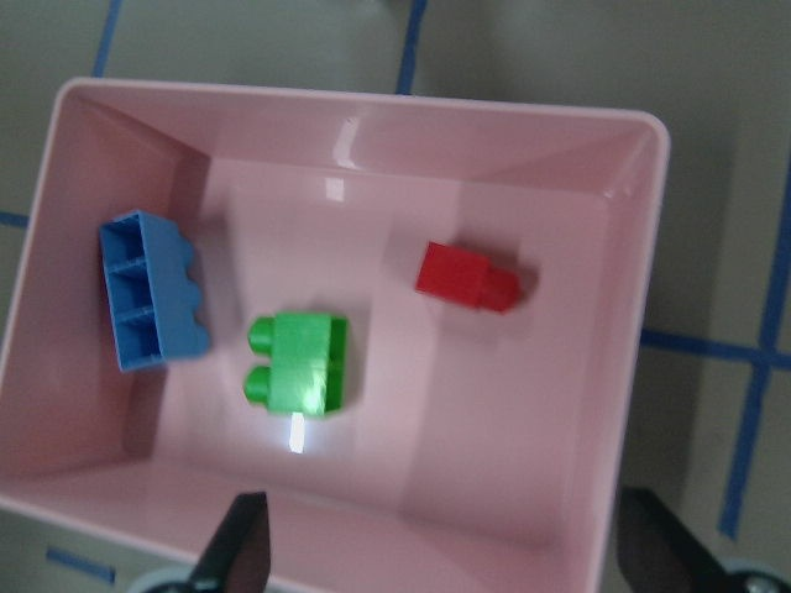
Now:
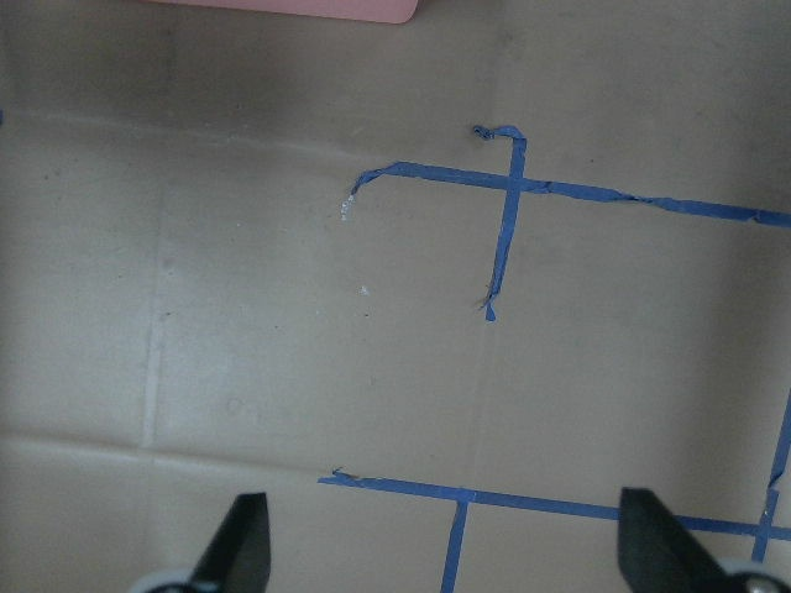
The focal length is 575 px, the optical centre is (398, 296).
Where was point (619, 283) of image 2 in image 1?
out of view
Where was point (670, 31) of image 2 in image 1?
out of view
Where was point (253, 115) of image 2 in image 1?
out of view
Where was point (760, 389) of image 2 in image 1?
out of view
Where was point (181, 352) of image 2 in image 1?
out of view
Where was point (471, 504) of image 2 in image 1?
out of view
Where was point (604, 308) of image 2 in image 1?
out of view
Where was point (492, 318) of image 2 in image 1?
out of view
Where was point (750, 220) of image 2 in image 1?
out of view
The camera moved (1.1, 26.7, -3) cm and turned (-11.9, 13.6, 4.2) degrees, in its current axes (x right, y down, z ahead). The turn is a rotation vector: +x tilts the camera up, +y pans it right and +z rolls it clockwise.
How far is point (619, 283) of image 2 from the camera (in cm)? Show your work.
Same point in image 1: out of view, so can't triangulate
Depth by eye ≈ 42.7 cm
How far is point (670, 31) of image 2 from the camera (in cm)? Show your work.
Same point in image 1: out of view, so can't triangulate
Depth by eye ≈ 40.4 cm
